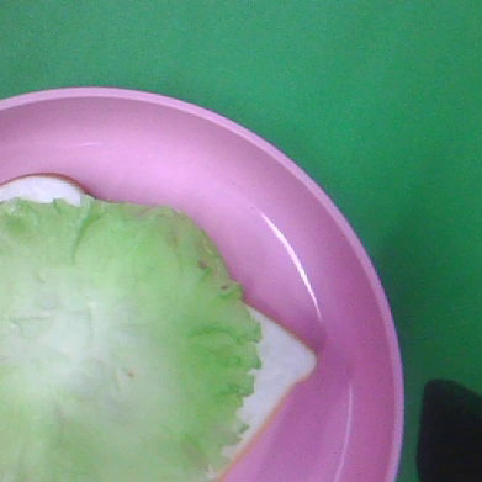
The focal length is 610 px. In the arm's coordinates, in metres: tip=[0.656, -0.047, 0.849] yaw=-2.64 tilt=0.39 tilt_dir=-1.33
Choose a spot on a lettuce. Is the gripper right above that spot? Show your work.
Lettuce: pixel (84, 370)
Spot straight below the gripper: (142, 368)
Gap right in the picture ≈ -0.020 m
Gap up in the picture ≈ -0.001 m
Picture right, in the arm's axes = (cos(yaw), sin(yaw)) = (cos(-2.64), sin(-2.64)) = (-0.877, -0.481)
Picture up, in the arm's axes = (-sin(yaw), cos(yaw)) = (0.481, -0.877)
Move = gap right · picture right + gap up · picture up = -0.020 · (-0.877, -0.481) + (-0.001) · (0.481, -0.877) = (0.017, 0.010) m
Target = tip + move = (0.656, -0.047) + (0.017, 0.010) = (0.673, -0.037) m
Length of the move = √(0.017² + 0.010²) = 0.01972 m
Lined up (within 0.02 m)? 0.01972 < 0.02, so yes
